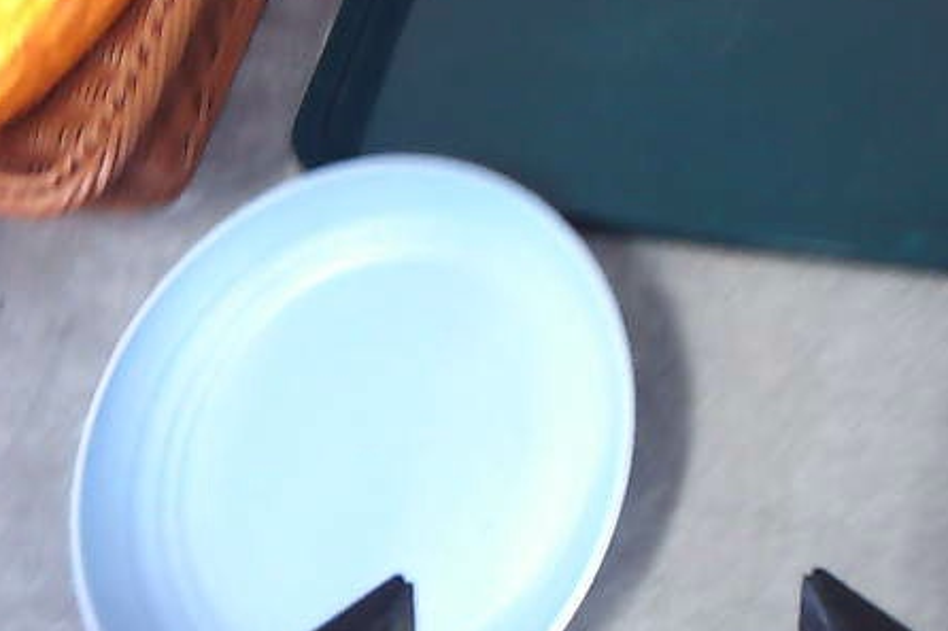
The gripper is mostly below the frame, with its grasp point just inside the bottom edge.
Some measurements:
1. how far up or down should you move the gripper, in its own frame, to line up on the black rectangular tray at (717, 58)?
up: 5.4 cm
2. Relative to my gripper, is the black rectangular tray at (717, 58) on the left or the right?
right
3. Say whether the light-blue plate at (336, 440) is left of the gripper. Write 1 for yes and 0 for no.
1
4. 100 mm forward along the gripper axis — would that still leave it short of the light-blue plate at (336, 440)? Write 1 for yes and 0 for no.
1
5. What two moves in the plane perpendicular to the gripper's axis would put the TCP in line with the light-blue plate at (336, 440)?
left: 9.2 cm; down: 6.8 cm
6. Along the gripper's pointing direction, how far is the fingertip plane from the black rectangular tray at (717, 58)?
roughly 23.7 cm
